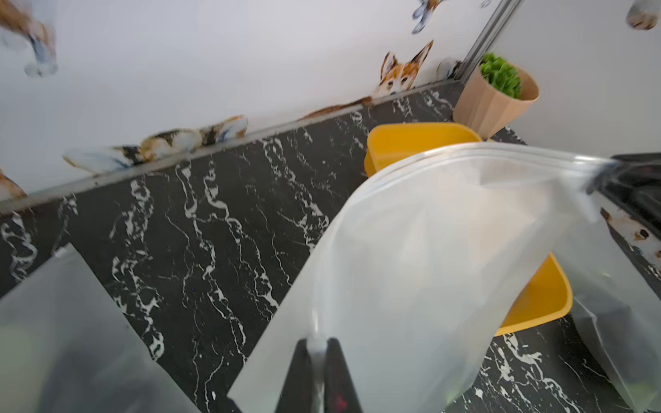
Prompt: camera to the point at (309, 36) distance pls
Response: 44.0 centimetres

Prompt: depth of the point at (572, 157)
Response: 12.5 centimetres

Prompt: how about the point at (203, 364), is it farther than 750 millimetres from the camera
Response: Nope

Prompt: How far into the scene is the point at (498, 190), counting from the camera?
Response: 14.5 centimetres

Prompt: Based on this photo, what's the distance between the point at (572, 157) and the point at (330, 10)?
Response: 42.1 centimetres

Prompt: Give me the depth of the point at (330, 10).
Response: 42.6 centimetres

